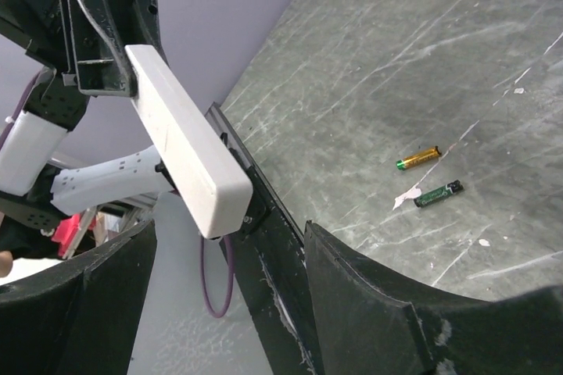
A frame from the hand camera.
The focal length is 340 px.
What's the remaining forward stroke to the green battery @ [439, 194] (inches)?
4.6 in.

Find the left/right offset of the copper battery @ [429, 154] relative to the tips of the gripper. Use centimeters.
19.4 cm to the right.

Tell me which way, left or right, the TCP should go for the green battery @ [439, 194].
Right.

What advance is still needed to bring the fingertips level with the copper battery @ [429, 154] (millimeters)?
161 mm.

